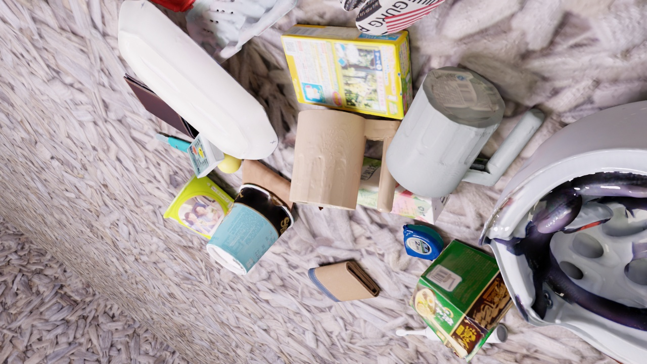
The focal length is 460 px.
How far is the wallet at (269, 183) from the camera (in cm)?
77.4
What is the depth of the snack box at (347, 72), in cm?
49.9
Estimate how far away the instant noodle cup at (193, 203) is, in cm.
86.0
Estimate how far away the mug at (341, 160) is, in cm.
53.3
